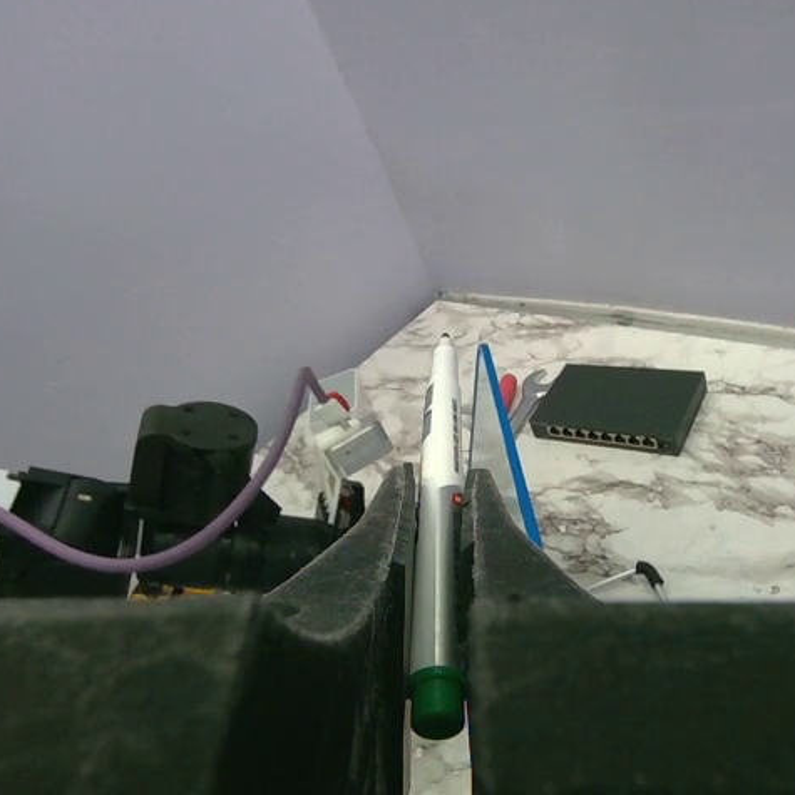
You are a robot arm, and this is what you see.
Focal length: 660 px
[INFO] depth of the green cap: 0.089 m.
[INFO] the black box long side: 0.162 m.
